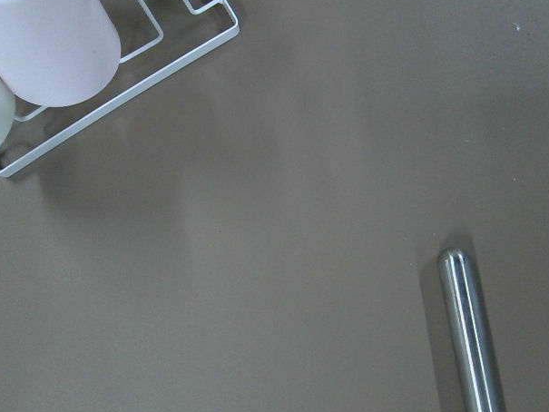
1. Figure out whether the steel muddler at (472, 335) or the surface at (53, 64) is nearer the camera.
(A) the steel muddler at (472, 335)
(B) the surface at (53, 64)
(B)
2. distance from camera to the surface at (92, 154)?
(A) 20.5 centimetres
(B) 34.4 centimetres
(B)
3. Please report the distance between the lens and the surface at (430, 61).
(A) 8.4 centimetres
(B) 17.1 centimetres
(C) 4.1 centimetres
(D) 35.0 centimetres
(D)
4. How much is the distance from the steel muddler at (472, 335) to the surface at (430, 61)?
(A) 22.3 centimetres
(B) 12.6 centimetres
(A)
5. What is the distance between the surface at (92, 154) and the surface at (151, 214), measured point to point?
(A) 4.0 centimetres
(B) 6.9 centimetres
(B)
6. What's the camera depth reading for the surface at (151, 214)?
(A) 34.2 centimetres
(B) 156.6 centimetres
(C) 56.8 centimetres
(D) 94.3 centimetres
(A)
